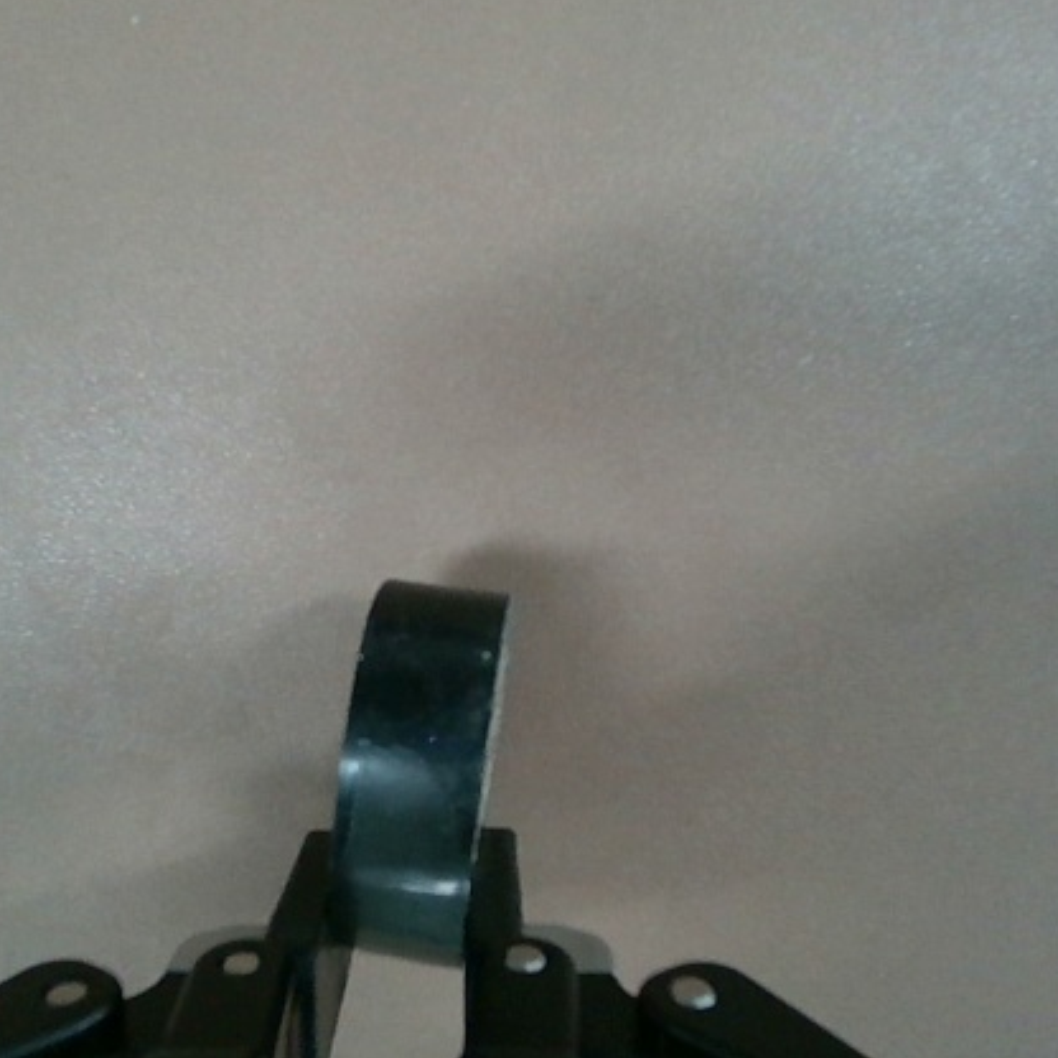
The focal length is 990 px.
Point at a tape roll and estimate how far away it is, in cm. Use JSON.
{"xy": [423, 764], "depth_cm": 12.8}
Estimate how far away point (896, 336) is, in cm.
16.1
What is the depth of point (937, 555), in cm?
16.6
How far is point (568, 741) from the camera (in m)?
0.171
